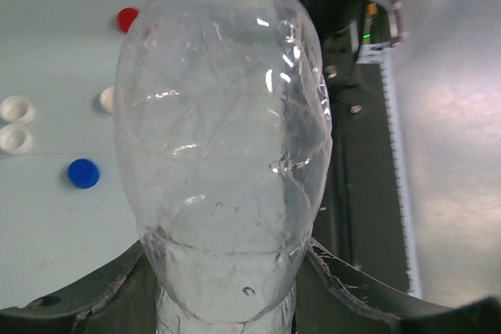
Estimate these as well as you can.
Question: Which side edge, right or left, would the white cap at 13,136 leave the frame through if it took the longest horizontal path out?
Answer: right

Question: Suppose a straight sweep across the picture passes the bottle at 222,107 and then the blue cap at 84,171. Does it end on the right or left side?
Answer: left

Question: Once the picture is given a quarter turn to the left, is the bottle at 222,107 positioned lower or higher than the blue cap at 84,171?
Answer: higher

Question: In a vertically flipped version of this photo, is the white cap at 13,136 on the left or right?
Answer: left

